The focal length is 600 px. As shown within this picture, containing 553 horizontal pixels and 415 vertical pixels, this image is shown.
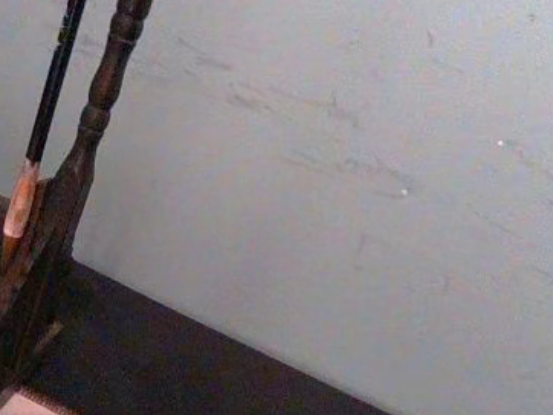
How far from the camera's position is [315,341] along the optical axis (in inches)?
17.77

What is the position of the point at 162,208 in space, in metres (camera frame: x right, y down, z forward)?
(-0.085, 0.001, 0.441)

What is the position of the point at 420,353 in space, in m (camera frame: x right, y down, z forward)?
(0.103, 0.105, 0.441)

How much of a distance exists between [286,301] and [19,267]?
226 millimetres

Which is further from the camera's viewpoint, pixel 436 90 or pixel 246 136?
pixel 246 136

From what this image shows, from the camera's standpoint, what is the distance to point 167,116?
0.420m

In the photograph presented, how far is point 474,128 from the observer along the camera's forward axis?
0.392 m

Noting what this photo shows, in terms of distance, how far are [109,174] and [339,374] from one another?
9.03 inches

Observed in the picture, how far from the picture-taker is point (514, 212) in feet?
1.325

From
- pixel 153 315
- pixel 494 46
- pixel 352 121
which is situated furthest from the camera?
pixel 153 315

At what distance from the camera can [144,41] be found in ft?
1.338

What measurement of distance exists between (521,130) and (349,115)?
10.4 centimetres

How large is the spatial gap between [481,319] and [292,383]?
13.8cm

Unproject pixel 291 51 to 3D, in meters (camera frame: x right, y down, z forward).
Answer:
(0.008, -0.100, 0.396)

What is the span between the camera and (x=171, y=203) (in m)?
0.439

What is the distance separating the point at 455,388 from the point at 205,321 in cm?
19.0

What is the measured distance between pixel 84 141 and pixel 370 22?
206 millimetres

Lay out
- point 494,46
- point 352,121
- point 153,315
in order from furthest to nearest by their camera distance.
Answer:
1. point 153,315
2. point 352,121
3. point 494,46

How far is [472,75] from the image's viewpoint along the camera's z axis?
0.383 meters

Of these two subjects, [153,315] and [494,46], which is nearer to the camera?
[494,46]

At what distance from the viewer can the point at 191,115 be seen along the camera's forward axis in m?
0.418

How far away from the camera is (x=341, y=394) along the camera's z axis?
1.457 feet

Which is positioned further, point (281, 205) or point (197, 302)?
point (197, 302)
